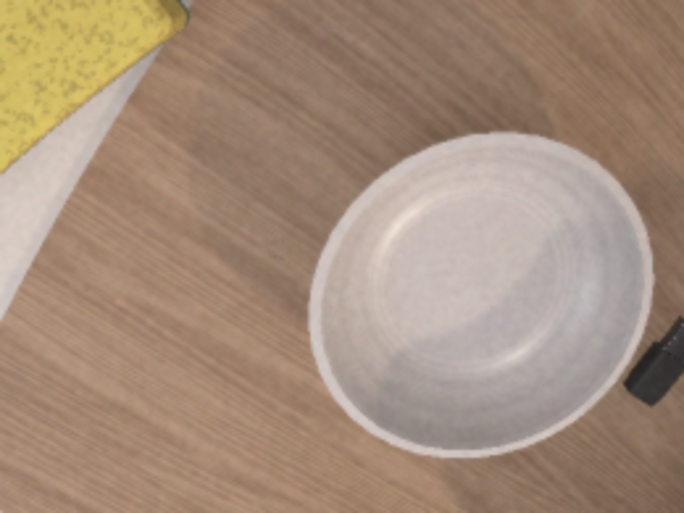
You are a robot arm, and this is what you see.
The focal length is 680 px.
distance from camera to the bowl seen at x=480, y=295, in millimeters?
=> 198
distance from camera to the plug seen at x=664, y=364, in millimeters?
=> 209
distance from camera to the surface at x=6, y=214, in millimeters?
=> 181
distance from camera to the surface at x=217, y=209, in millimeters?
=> 185
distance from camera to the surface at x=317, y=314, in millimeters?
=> 174
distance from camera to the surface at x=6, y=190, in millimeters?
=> 178
